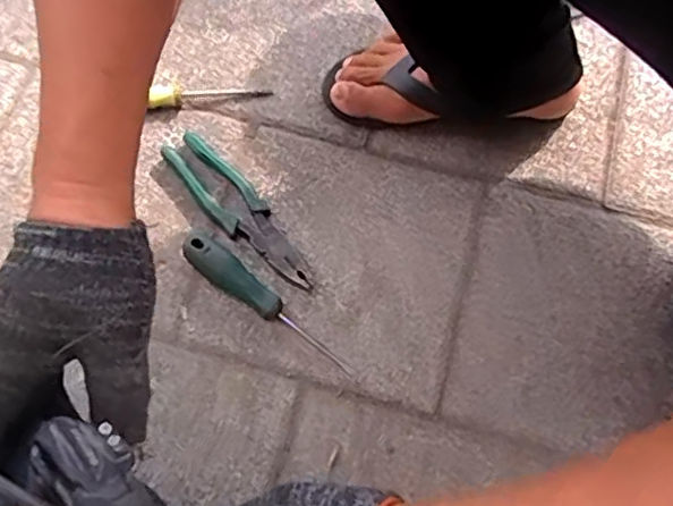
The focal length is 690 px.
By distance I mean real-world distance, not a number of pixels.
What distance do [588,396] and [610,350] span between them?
0.051 meters

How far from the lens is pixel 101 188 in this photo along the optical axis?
13.95 inches

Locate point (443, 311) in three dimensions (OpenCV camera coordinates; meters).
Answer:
(0.103, 0.056, 0.659)

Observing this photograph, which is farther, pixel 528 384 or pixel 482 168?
pixel 482 168

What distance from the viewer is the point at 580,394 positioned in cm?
63.0

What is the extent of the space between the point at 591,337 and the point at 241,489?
35.0 centimetres

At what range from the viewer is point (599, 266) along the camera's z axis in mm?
679

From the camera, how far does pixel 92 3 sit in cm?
34.9

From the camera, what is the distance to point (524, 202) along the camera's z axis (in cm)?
70.6

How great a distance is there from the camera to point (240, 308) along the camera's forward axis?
653 mm

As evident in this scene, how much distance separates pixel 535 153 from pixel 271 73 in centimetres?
29.7

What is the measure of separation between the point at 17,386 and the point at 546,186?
55.0 cm

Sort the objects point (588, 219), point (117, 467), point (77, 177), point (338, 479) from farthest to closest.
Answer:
point (588, 219) > point (338, 479) > point (77, 177) > point (117, 467)

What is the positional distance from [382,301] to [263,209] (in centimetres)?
14.8

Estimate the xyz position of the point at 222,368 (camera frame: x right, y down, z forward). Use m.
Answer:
(-0.105, 0.106, 0.632)

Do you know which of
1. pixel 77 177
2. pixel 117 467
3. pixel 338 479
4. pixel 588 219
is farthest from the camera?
pixel 588 219

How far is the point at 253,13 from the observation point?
2.575 feet

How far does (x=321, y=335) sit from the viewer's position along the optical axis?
64.7 centimetres

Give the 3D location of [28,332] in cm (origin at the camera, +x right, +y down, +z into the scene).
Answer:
(-14.8, 3.8, 33.1)

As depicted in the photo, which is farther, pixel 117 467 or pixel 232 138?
pixel 232 138

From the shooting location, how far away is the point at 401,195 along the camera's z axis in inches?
27.72

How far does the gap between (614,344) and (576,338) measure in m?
0.036

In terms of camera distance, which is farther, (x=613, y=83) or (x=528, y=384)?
(x=613, y=83)
